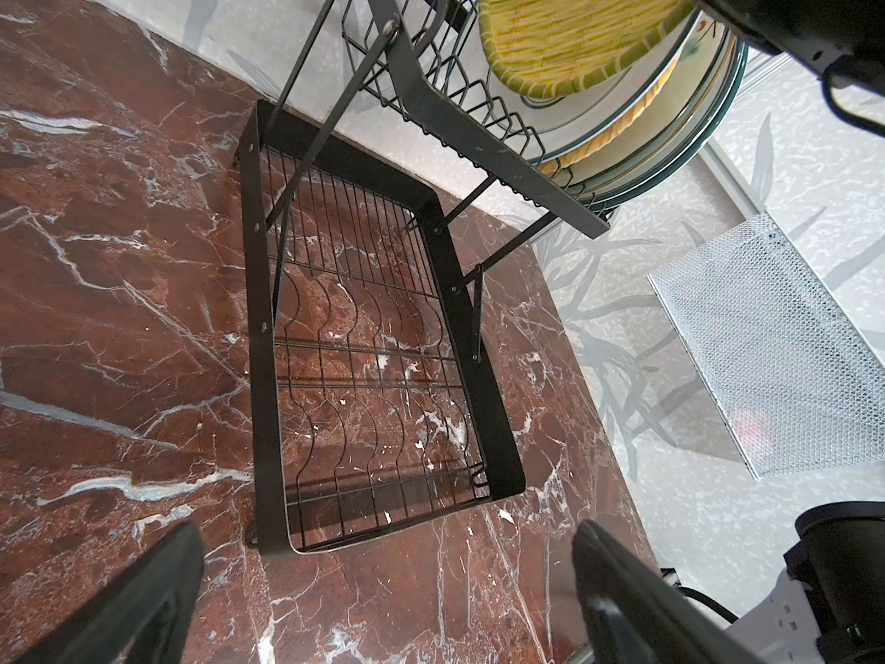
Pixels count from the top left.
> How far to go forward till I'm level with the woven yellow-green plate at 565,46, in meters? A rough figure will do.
around 0.25 m
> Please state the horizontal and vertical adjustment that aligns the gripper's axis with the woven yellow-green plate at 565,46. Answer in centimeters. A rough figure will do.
right: 12 cm, up: 14 cm
